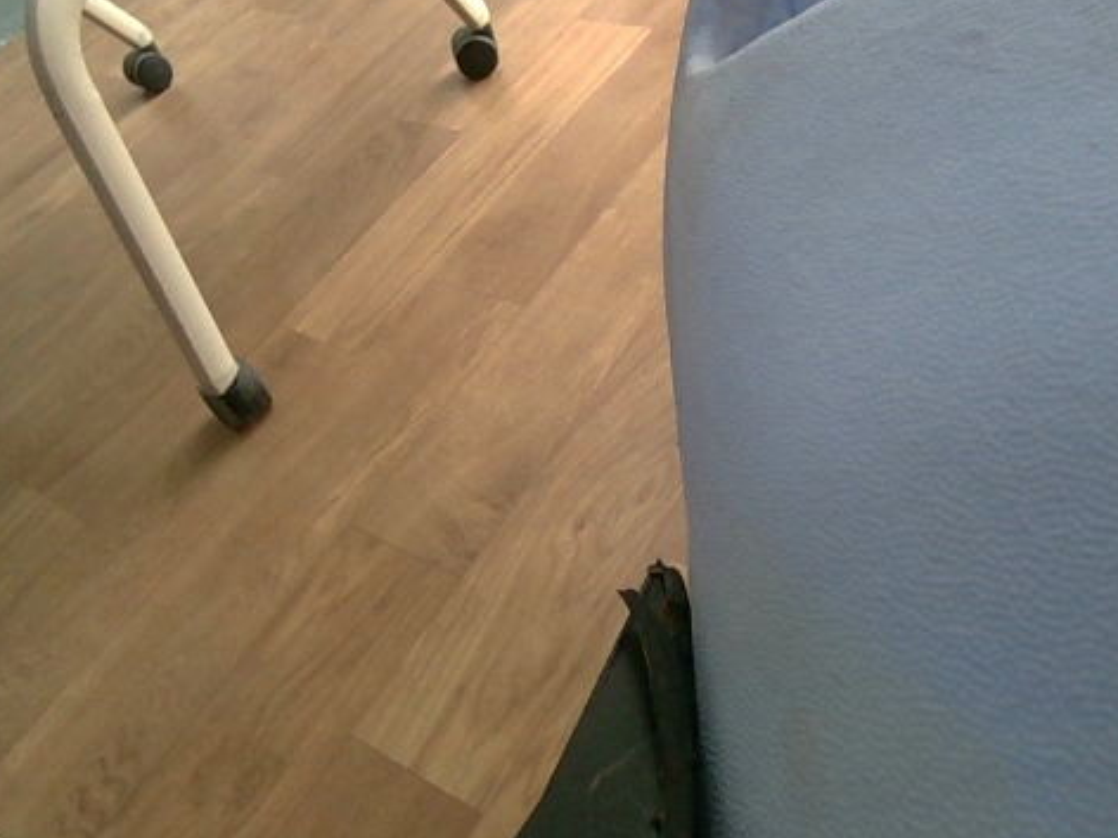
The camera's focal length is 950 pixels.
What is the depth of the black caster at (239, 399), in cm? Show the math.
Physical span ≈ 4.7 cm
Edges: (219, 418), (262, 378)
Span in pixels = √((262 - 219)² + (418 - 378)²) = 59 px
Depth = focal length × physical span / span in pixels = 950 × 4.7 / 59 = 75.7 cm
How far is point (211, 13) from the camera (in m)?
1.367
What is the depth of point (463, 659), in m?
0.615
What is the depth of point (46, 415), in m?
0.860
